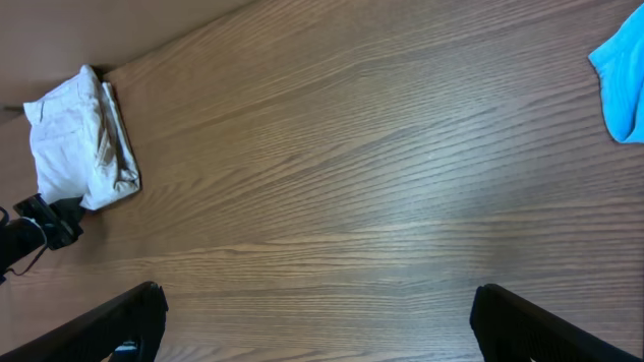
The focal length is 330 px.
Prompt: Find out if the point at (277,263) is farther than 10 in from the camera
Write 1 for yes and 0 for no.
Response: 1

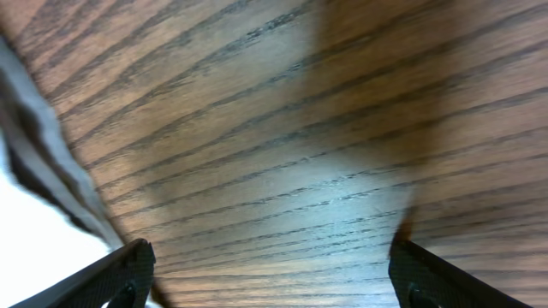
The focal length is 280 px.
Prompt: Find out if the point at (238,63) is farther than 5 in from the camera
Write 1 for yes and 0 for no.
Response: 0

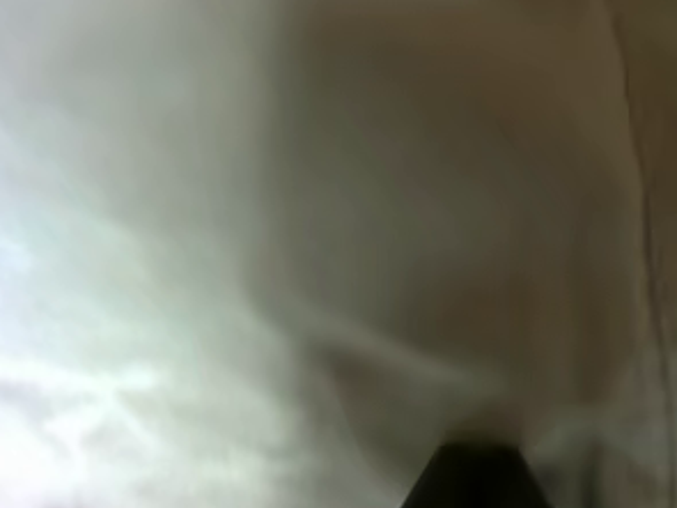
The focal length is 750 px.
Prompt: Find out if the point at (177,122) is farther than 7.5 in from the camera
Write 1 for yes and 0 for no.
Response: 0

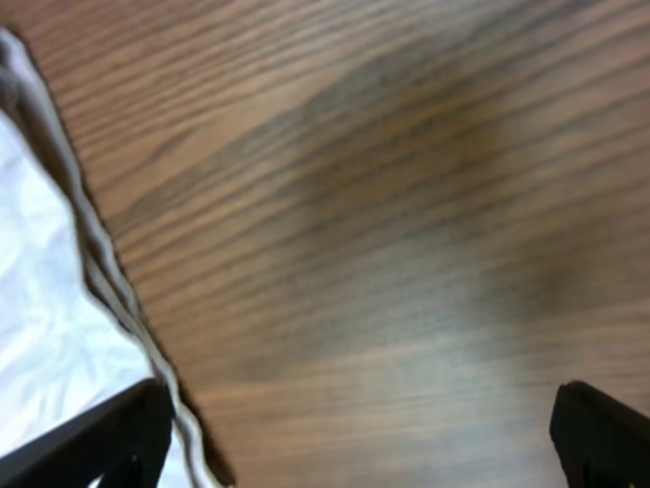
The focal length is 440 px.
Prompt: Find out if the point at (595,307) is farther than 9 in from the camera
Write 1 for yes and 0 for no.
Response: 0

